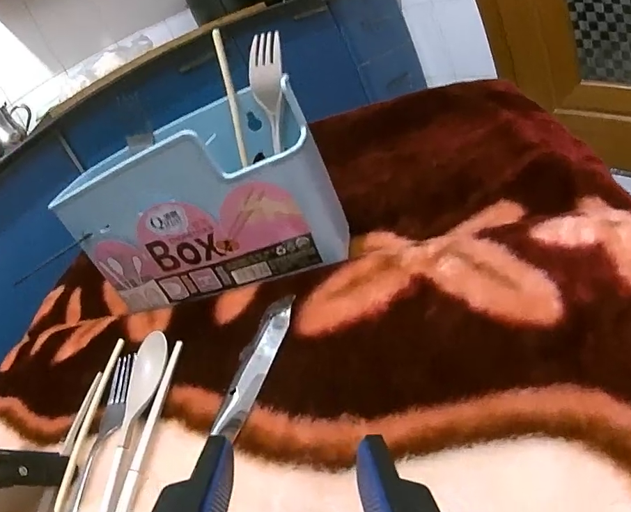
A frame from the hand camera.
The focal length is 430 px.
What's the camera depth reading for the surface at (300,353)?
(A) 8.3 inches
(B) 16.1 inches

A

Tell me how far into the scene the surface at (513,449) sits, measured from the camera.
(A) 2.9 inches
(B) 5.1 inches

B

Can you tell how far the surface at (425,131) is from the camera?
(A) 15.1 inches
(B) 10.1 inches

A

